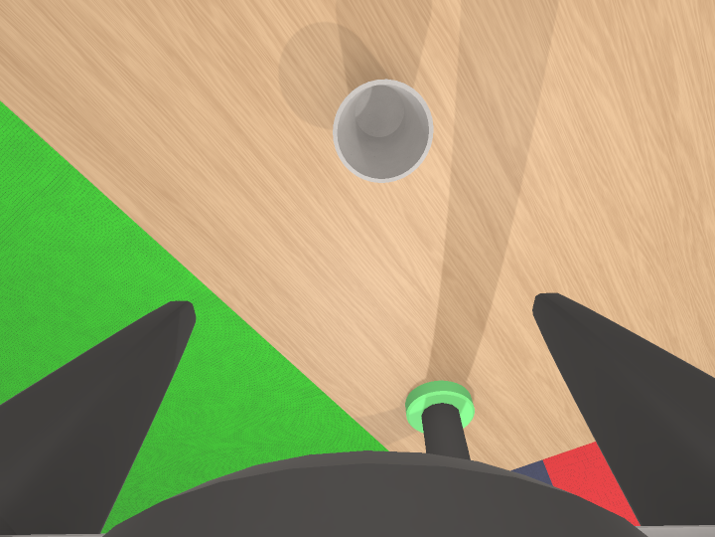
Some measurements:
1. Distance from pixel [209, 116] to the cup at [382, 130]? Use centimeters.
15.2cm
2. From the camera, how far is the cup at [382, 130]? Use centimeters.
34.3cm
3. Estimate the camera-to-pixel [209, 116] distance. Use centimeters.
34.3cm
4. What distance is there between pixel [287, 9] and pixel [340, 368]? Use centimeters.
38.5cm
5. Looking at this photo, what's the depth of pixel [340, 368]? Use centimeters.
50.4cm
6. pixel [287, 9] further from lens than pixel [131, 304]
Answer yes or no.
no
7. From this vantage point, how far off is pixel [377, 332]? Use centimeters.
47.1cm
